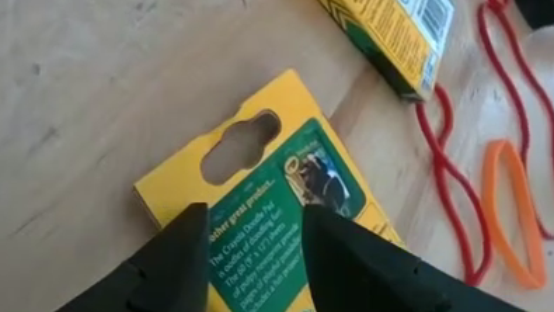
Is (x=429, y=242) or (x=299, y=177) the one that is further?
(x=429, y=242)

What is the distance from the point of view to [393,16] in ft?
0.614

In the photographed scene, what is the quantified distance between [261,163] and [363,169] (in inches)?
2.30

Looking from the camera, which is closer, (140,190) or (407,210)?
(140,190)

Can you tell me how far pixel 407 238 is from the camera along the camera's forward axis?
18.0 centimetres

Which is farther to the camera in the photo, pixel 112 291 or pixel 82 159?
pixel 82 159

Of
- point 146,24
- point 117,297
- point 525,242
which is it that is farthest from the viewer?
point 525,242

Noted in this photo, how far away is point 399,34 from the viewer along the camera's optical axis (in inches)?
7.33

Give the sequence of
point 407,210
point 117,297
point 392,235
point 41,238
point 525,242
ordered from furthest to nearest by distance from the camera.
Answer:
point 525,242
point 407,210
point 392,235
point 41,238
point 117,297

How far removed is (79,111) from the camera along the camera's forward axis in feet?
0.339

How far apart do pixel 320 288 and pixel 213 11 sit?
0.088 meters

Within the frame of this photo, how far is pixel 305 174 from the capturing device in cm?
13.4

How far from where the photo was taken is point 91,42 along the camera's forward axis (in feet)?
0.358

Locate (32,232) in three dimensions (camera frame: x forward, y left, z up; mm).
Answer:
(91, 52, -16)

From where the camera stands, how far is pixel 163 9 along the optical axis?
0.126 metres

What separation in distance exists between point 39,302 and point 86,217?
0.066 feet

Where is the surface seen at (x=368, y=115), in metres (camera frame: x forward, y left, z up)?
(0.180, -0.034, 0.016)

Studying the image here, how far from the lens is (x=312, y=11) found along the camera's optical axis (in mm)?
172

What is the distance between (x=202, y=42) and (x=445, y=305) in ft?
0.322

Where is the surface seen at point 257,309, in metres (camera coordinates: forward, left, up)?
(0.114, 0.005, -0.038)

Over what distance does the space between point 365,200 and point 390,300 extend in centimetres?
8.1

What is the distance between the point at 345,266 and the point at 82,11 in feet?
0.286

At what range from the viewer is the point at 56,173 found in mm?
97
